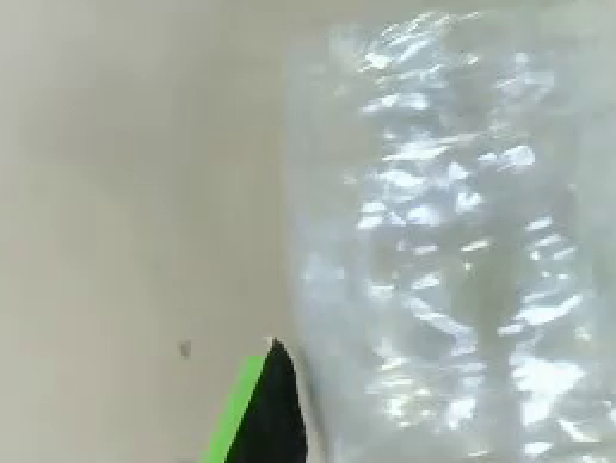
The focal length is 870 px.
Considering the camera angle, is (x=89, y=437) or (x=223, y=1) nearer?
(x=223, y=1)

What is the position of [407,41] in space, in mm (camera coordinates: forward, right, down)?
(165, 19, -37)

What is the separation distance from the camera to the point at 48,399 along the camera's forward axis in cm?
20.4

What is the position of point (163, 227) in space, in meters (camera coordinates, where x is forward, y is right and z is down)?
(0.185, -0.031, 0.000)

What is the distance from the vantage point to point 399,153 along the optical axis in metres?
0.170

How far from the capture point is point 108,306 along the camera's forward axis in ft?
0.633

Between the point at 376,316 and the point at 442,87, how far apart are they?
0.159 ft

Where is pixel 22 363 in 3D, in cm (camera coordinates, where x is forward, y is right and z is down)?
(20.1, -6.9, 3.2)

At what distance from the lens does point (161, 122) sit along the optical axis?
0.176 metres

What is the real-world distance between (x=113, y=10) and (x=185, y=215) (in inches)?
1.77

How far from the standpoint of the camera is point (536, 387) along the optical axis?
0.592 feet

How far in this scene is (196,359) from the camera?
7.70 inches

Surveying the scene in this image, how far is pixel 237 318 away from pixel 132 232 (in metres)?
0.029

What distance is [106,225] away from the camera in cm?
18.6

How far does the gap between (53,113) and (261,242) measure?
2.04 inches

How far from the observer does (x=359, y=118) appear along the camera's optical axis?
0.558 feet

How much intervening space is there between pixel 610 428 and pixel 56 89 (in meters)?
0.142

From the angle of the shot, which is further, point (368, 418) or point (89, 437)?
point (89, 437)

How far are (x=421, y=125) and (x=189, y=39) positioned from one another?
0.161 feet

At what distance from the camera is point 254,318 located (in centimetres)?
19.0
